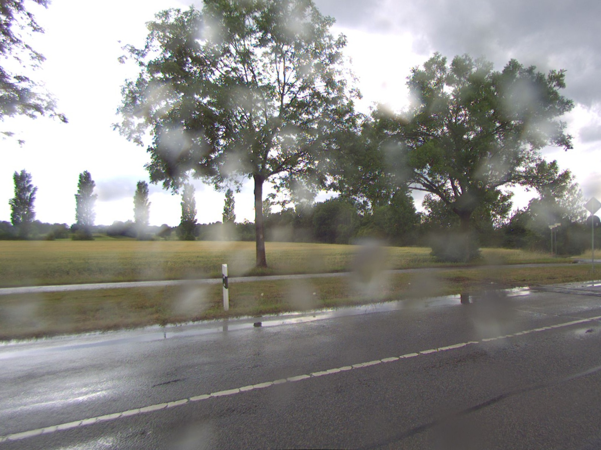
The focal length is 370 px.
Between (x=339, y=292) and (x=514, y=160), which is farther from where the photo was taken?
(x=514, y=160)

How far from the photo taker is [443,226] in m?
73.1

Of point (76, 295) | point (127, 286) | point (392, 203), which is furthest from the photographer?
point (392, 203)

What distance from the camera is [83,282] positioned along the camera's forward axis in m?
12.5

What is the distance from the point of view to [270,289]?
417 inches

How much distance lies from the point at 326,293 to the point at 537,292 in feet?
18.3

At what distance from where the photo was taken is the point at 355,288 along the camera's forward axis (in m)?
10.6

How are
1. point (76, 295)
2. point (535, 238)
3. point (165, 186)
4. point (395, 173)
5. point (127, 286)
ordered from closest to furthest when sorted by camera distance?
point (76, 295)
point (127, 286)
point (165, 186)
point (395, 173)
point (535, 238)

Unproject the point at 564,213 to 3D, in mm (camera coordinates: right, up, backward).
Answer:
(43464, 1900, -59134)

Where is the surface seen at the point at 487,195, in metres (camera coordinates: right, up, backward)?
(12.05, 1.82, -23.34)

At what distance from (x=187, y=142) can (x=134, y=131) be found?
4.88m

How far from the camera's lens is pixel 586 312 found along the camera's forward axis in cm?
686

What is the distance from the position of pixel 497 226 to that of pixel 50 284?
2792 inches

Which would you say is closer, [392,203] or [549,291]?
[549,291]

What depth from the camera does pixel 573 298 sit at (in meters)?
8.49

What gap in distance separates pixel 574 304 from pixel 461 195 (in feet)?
50.4

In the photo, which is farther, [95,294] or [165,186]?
[165,186]

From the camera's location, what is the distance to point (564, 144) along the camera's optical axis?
1979 cm

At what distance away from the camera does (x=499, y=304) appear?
7.89m

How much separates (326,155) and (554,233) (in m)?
55.1

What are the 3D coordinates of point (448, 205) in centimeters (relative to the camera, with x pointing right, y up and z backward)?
(913, 118, -2253)

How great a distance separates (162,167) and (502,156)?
845 inches

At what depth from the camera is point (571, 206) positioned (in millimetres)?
58079
